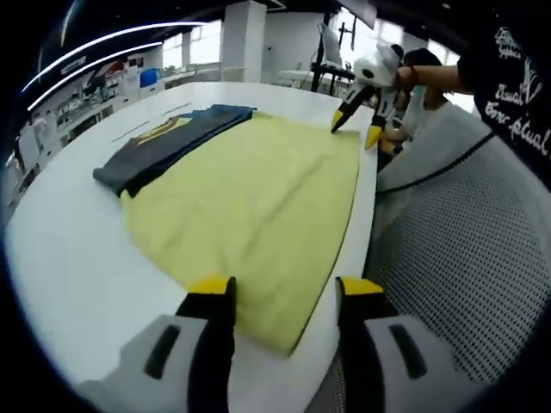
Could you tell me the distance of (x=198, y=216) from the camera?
0.548 feet

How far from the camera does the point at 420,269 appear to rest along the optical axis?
0.374 ft

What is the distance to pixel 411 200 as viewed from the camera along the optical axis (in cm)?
17.1

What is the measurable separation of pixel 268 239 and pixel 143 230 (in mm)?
130

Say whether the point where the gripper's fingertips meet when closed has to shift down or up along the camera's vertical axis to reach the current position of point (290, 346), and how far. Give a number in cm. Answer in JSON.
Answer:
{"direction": "down", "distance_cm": 4.7}

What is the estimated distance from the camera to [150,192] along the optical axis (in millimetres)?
182

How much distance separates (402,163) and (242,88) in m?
0.741

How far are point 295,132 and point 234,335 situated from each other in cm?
32.4

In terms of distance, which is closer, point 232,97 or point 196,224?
point 196,224

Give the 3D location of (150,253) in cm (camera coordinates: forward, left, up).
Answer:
(13.0, 12.3, -4.6)

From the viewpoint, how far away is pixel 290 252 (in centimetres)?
15.0

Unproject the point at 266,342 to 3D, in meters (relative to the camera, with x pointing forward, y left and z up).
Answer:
(0.097, 0.012, -0.094)

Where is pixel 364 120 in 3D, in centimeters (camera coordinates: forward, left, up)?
(47.8, -24.7, 25.5)

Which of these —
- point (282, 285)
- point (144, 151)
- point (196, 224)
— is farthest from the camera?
point (144, 151)

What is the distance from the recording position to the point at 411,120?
0.707 meters

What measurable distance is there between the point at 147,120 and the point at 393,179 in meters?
0.632

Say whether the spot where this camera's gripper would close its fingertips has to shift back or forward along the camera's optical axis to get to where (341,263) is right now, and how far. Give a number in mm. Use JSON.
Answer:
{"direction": "forward", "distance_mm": 22}

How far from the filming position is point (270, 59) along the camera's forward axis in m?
3.854

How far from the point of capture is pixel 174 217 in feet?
0.532

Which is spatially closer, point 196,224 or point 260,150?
point 196,224

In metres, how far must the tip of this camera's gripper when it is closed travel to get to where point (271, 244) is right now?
0.034

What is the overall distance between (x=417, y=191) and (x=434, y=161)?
44 mm

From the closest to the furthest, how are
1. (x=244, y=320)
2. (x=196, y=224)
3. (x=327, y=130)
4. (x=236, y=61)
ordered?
1. (x=244, y=320)
2. (x=196, y=224)
3. (x=327, y=130)
4. (x=236, y=61)

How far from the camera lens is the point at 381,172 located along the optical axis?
0.857 ft

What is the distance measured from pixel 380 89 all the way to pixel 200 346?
0.401 metres

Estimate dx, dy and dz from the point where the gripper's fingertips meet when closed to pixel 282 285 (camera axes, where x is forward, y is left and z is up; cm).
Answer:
(0.5, -0.2, -1.2)
